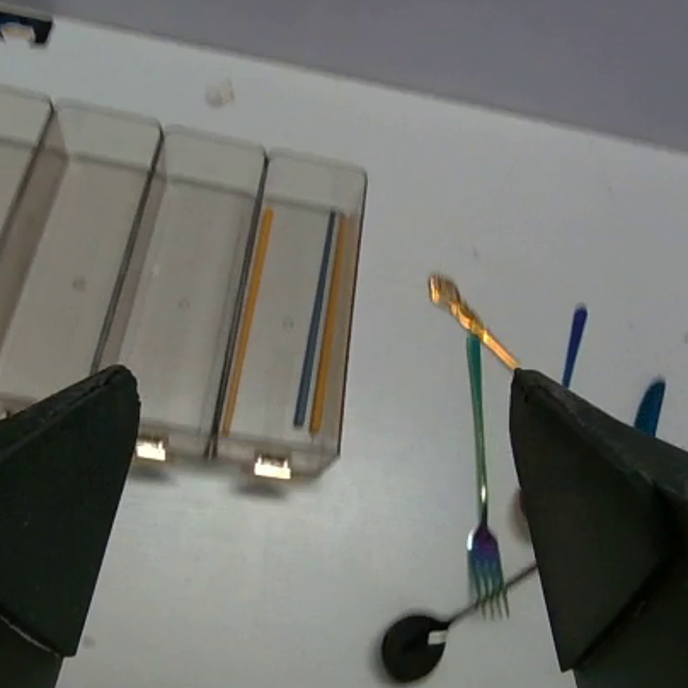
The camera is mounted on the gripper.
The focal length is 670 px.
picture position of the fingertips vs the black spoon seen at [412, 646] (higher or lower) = Higher
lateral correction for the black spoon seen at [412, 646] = Right
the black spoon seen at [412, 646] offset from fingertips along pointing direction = 0.020 meters
